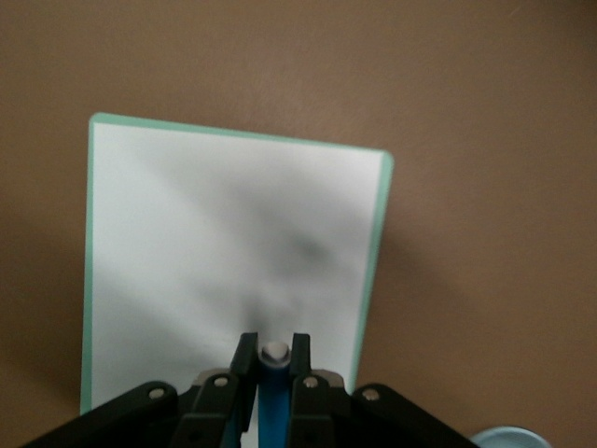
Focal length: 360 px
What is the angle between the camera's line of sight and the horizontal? 81 degrees
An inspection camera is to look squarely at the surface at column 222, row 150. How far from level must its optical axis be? 90 degrees
